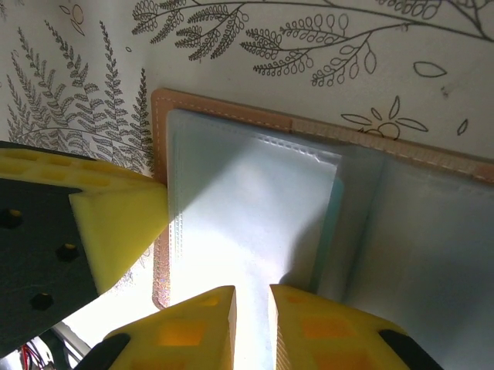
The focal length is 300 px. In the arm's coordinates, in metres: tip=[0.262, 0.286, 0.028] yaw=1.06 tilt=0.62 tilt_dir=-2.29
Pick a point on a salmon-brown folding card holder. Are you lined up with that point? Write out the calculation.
Salmon-brown folding card holder: at (474, 169)
Where the gripper would land if lowered straight down: (264, 287)
Error right in the image: about 0.048 m
Error up in the image: about 0.044 m
Image right, in the arm's axes = (cos(yaw), sin(yaw)) = (cos(1.06), sin(1.06)) = (0.489, 0.872)
Image up, in the arm's axes = (-sin(yaw), cos(yaw)) = (-0.872, 0.489)
Move = error right * image right + error up * image up = 0.048 * (0.489, 0.872) + 0.044 * (-0.872, 0.489) = (-0.015, 0.063) m
New position = tip + move = (0.262, 0.286) + (-0.015, 0.063) = (0.247, 0.349) m
Distance to move = sqrt((-0.015)^2 + 0.063^2) = 0.065 m
Lined up (within 0.02 m)? 0.065 >= 0.02, so no
